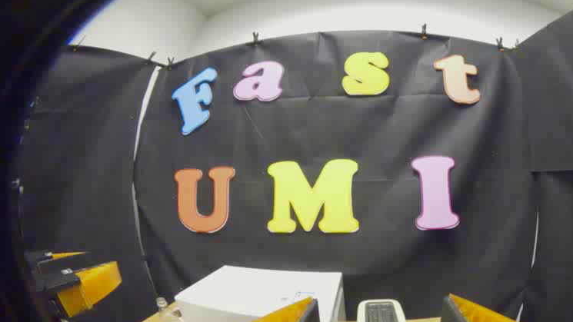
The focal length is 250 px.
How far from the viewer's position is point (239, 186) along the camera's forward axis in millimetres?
958

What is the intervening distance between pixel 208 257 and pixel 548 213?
140.8cm

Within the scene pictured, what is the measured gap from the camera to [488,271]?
589 mm

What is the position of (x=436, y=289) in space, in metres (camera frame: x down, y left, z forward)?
(0.542, -0.534, 0.656)

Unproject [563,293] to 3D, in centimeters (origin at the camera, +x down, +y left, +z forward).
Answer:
(46.3, -87.4, 26.9)

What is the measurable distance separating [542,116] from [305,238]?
1.08 metres

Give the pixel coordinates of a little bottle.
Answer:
(168, 319)

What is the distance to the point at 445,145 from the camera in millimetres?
761

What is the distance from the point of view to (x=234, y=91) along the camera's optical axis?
1069mm

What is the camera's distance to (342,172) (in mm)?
881

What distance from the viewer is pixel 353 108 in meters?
0.92

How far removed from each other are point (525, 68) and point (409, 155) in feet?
2.37

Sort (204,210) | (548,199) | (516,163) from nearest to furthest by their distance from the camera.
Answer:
1. (548,199)
2. (516,163)
3. (204,210)

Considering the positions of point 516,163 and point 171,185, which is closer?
point 516,163

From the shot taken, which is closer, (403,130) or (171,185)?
(403,130)

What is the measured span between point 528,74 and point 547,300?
107.9 cm

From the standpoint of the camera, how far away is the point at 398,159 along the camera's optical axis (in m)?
0.82

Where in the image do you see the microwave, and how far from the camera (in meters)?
(253, 295), 0.529 meters

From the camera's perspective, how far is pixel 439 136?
0.78 m
